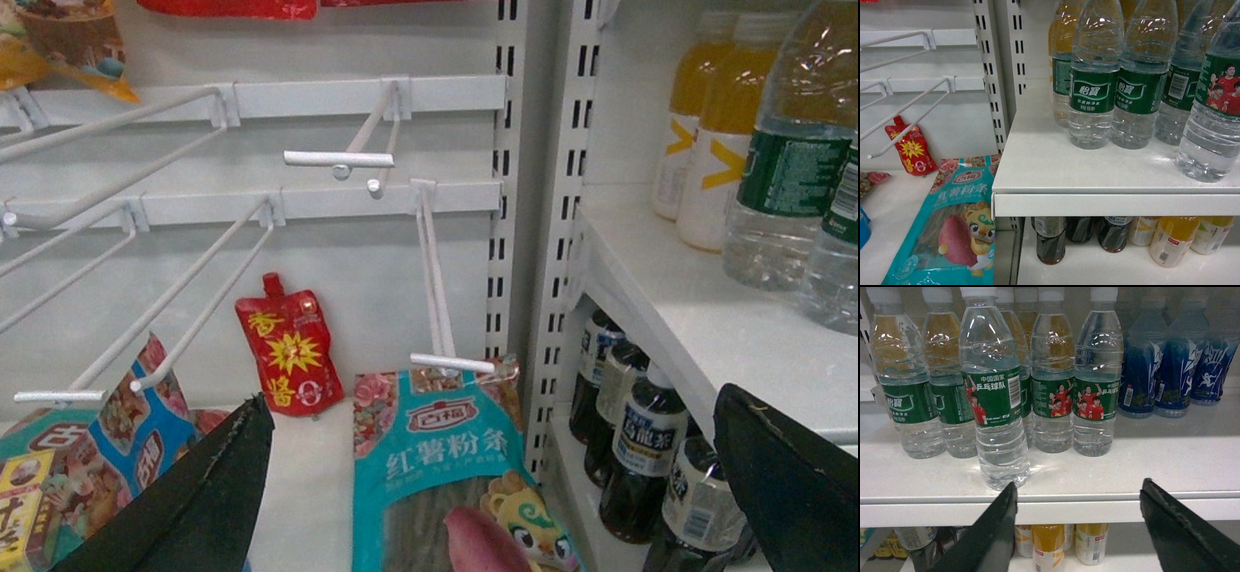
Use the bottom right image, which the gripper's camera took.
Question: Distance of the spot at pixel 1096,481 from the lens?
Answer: The spot at pixel 1096,481 is at a depth of 0.311 meters.

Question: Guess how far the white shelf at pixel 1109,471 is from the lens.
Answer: Measured from the camera, the white shelf at pixel 1109,471 is 0.327 meters away.

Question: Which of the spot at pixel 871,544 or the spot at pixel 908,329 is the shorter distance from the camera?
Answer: Measured from the camera, the closer of the spot at pixel 871,544 and the spot at pixel 908,329 is the spot at pixel 908,329.

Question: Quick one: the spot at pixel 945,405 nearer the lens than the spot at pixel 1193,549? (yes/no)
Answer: No.

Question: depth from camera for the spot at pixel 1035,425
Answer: In this image, the depth of the spot at pixel 1035,425 is roughly 0.355 meters.

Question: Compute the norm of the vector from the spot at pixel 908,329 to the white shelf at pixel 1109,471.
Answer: The direct distance between the spot at pixel 908,329 and the white shelf at pixel 1109,471 works out to 0.312 meters.

